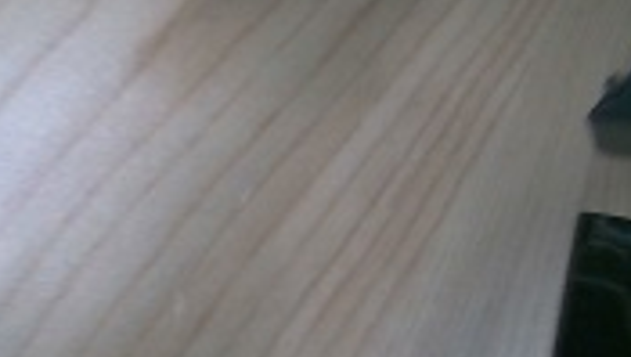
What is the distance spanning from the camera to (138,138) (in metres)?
0.145

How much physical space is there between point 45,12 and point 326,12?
2.44 inches

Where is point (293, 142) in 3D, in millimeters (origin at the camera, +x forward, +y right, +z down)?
(160, -5, -7)

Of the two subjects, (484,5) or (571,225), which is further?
(484,5)

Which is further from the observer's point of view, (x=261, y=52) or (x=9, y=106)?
(x=261, y=52)

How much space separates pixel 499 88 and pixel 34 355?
0.121 meters

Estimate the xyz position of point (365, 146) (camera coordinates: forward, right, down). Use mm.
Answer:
(167, 10, -6)

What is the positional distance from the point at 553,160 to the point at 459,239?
0.035 meters

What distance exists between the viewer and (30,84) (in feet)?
0.464

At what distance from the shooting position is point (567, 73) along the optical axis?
0.659ft

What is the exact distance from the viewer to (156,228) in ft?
0.455

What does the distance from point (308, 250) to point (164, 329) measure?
3.3 centimetres

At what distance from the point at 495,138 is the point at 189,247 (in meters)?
0.077

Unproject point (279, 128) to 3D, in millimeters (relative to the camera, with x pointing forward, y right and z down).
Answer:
(160, -8, -10)

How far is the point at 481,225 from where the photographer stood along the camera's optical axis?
0.556ft

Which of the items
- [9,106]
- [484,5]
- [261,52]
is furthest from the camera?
[484,5]

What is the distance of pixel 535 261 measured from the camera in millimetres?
171

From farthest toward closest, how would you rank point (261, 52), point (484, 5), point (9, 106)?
1. point (484, 5)
2. point (261, 52)
3. point (9, 106)

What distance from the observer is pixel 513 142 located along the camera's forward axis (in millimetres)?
184

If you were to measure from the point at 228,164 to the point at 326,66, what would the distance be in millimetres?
35

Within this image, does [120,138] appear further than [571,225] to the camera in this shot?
No

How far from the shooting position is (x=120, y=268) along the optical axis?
0.435 feet

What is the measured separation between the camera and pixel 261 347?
0.449ft
